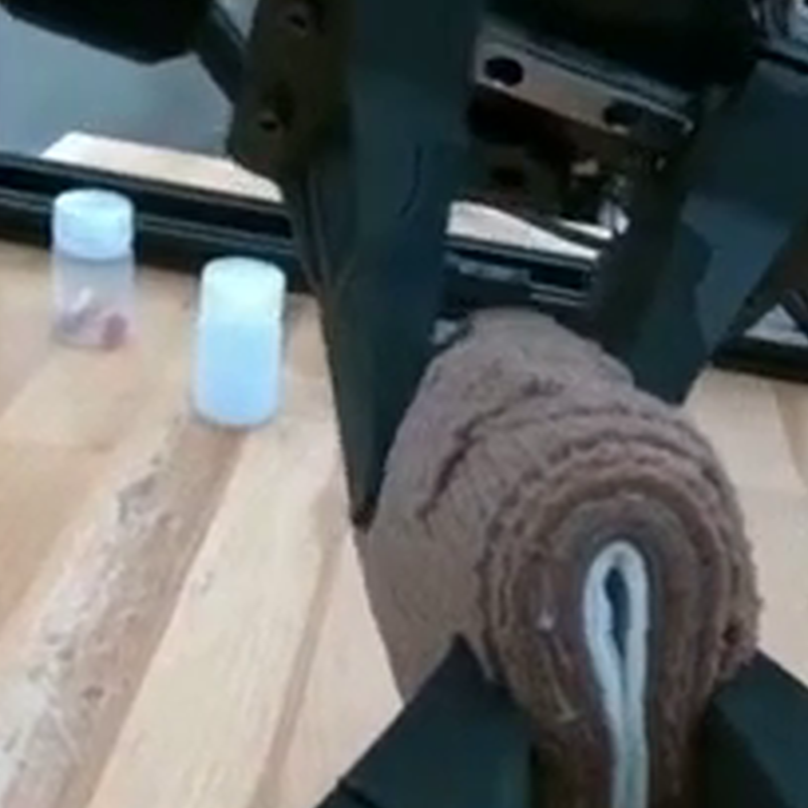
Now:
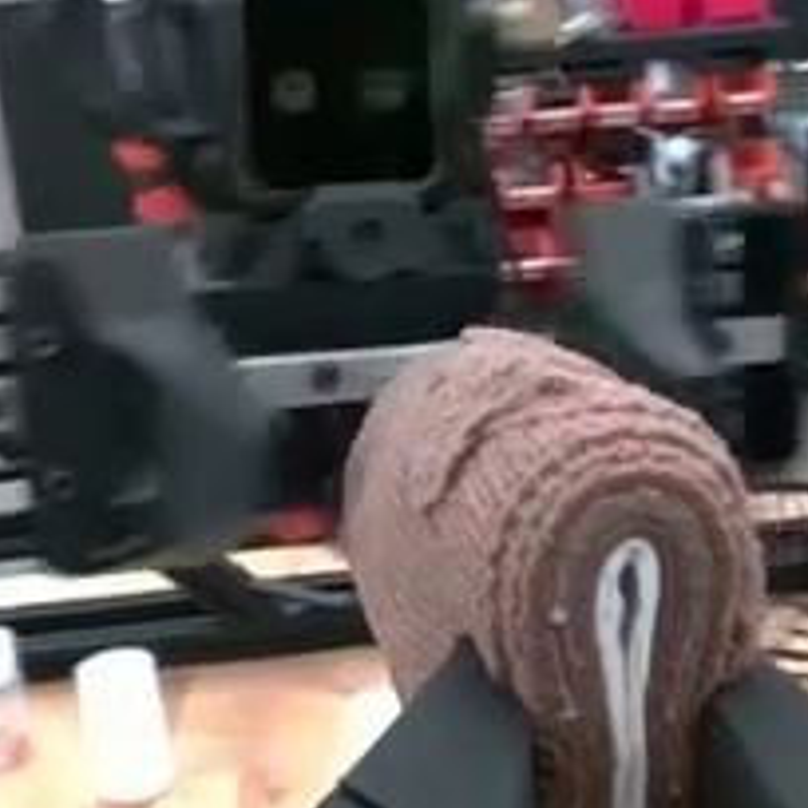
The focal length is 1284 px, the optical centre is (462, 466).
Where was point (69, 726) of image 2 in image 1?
[178, 324]
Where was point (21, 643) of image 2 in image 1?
[141, 219]
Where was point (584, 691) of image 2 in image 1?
moved
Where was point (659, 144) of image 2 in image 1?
out of view
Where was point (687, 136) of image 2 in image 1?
out of view
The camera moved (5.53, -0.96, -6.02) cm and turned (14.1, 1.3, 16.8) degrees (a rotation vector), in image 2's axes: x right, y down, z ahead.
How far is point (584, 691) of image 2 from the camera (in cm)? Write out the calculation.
Match in image 1: it moved, so can't triangulate
Depth by eye ≈ 8.9 cm
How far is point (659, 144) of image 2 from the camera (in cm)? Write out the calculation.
Match in image 1: out of view, so can't triangulate
Depth by eye ≈ 226.4 cm
